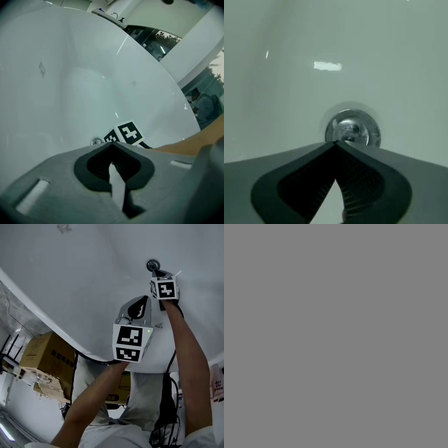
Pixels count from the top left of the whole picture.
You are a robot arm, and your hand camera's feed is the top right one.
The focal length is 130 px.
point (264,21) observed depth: 20.9 cm
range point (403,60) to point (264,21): 27.4 cm
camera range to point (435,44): 14.0 cm
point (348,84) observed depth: 18.1 cm
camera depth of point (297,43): 20.7 cm
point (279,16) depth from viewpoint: 20.8 cm
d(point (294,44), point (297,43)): 0.7 cm
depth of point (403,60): 15.4 cm
